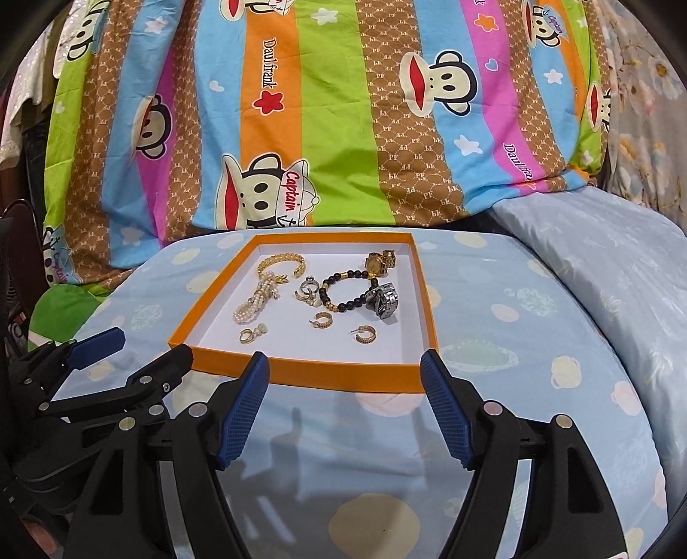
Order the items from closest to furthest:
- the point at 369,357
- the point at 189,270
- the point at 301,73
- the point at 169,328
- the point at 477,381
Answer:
the point at 477,381
the point at 369,357
the point at 169,328
the point at 189,270
the point at 301,73

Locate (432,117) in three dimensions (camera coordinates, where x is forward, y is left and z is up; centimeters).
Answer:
(47.0, -19.0, 37.4)

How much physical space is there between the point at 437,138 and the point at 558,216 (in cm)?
28.4

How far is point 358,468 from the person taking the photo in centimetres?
13.0

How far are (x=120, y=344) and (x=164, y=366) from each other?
0.095m

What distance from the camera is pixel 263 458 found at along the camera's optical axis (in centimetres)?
13.6

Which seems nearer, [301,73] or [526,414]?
[526,414]

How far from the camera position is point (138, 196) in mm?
476

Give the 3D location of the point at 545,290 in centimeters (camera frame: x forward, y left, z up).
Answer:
(24.7, -23.4, -0.2)

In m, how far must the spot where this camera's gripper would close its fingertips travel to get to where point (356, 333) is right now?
0.096

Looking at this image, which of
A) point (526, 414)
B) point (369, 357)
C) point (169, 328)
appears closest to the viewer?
point (526, 414)

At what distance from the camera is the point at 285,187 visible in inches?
19.37

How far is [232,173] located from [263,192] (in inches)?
3.01

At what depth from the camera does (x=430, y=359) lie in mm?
100

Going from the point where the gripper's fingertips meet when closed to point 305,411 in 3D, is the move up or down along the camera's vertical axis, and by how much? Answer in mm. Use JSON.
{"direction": "down", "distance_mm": 45}

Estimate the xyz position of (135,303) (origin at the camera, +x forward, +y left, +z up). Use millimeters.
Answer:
(282, 287, -19)

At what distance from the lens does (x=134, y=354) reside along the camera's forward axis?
0.679ft

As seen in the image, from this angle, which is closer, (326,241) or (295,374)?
(295,374)

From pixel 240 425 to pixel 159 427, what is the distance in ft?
0.099

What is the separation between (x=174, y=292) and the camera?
0.294 m

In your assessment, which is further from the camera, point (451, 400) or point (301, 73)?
point (301, 73)

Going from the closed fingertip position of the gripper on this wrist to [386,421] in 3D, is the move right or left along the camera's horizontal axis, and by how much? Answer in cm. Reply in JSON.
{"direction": "right", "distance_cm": 2.5}

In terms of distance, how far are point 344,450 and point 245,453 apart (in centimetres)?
6.4

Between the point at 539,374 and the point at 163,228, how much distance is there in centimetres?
72.0

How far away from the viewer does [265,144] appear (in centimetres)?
46.4

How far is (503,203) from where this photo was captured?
1.287ft

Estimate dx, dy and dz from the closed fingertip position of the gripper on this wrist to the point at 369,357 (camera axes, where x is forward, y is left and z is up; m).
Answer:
(0.072, -0.018, -0.016)
